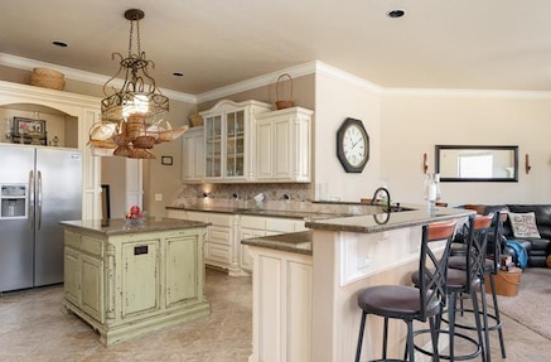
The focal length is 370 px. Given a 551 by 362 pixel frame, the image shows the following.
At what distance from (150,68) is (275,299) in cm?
417

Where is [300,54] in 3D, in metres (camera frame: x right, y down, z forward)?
(0.32, -1.53, 4.51)

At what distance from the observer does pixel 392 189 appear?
6.05m

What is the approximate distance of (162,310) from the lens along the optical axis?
3.13 m

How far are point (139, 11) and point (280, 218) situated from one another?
2555mm

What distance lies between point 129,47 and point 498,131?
18.6 ft

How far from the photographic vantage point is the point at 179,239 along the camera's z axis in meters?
3.24

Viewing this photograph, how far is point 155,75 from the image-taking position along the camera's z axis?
215 inches

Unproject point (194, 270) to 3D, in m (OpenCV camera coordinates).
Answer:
(-0.72, 0.82, 3.36)

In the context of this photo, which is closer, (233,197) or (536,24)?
(536,24)

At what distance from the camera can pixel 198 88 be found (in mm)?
6209

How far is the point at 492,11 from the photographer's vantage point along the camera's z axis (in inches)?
129

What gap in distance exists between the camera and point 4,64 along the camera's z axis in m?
4.81

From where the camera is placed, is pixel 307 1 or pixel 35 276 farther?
pixel 35 276

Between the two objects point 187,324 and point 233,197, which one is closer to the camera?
point 187,324

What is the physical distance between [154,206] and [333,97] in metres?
3.44

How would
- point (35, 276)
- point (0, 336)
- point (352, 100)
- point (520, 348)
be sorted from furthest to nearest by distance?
point (352, 100)
point (35, 276)
point (0, 336)
point (520, 348)

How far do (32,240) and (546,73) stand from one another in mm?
6993

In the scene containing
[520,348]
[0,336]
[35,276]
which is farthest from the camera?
[35,276]

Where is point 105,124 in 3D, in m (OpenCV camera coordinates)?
(-1.59, -0.53, 3.62)

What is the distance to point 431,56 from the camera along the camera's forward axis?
14.6 ft

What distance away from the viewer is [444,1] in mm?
3125

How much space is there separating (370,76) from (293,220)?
2529 millimetres
